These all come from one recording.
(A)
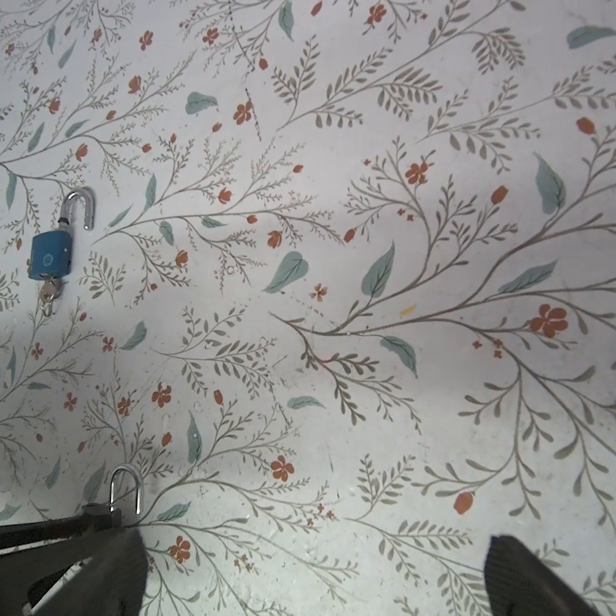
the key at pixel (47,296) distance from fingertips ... 34.7 cm
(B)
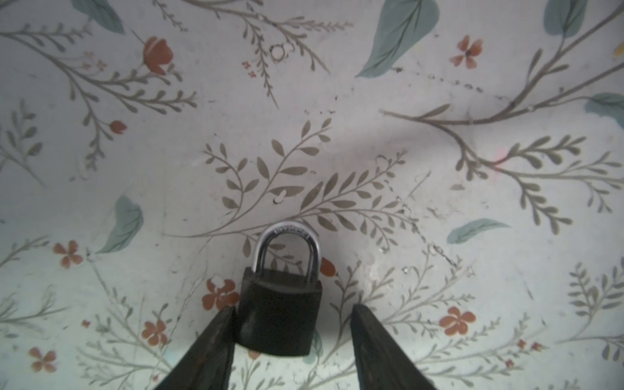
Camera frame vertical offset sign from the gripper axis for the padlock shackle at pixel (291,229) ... up
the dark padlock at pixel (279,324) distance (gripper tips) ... 1.6 cm
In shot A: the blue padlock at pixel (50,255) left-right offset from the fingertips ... left: 22.1 cm
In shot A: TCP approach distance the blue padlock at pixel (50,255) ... 26.1 cm
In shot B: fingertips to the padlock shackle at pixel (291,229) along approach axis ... 1.3 cm
